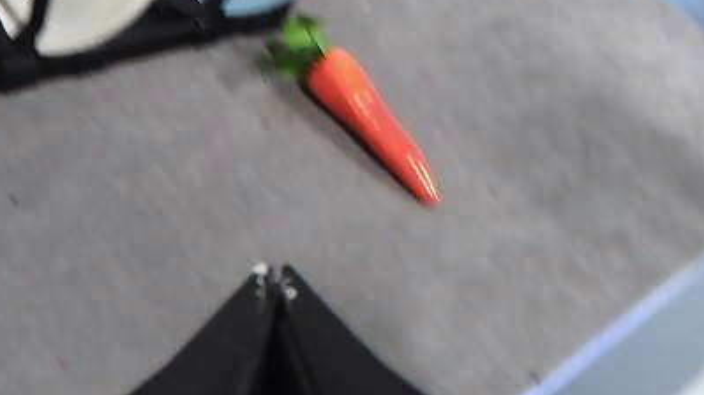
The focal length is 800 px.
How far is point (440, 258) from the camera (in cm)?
53.9
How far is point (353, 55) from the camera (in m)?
0.69
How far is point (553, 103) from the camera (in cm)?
73.2
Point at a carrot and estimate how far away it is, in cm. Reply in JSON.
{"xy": [334, 76], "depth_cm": 60.0}
